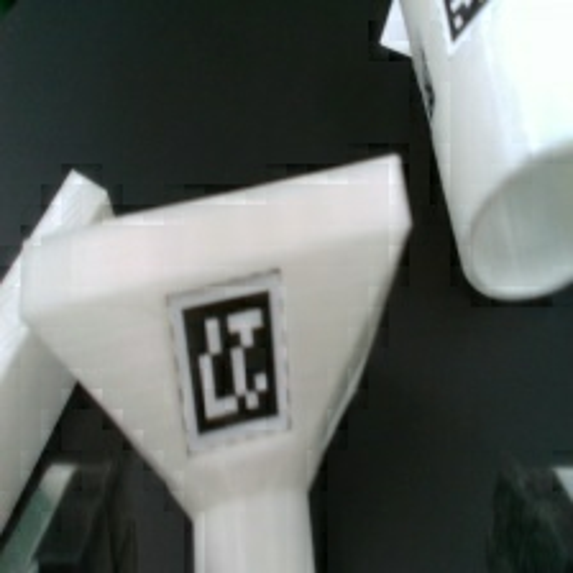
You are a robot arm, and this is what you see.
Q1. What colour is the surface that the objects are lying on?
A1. Black

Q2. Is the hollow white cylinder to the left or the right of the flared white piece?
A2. Right

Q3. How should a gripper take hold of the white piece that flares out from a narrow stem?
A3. Close the jaws gently around its narrow stem, keeping clear of the wide flared end.

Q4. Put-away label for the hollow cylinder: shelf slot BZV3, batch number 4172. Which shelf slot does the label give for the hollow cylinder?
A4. The label gives shelf slot BZV3.

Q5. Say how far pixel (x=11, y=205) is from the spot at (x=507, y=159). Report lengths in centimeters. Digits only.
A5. 23.6

